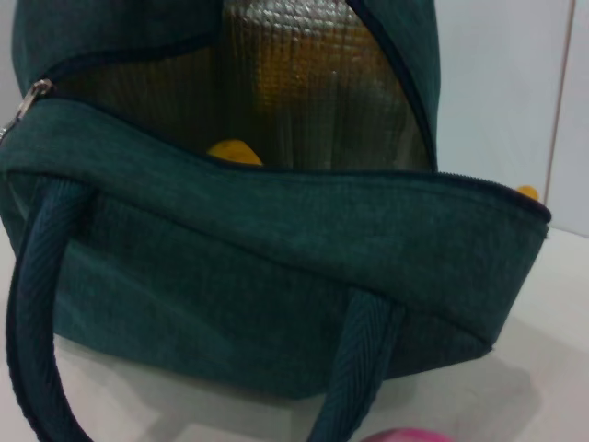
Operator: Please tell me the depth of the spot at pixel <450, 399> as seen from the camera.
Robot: 268 mm.
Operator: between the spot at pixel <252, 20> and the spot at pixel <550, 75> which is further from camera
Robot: The spot at pixel <550, 75>.
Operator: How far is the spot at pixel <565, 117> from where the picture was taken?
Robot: 415 mm.
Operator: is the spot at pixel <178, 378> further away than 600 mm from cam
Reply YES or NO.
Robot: NO.
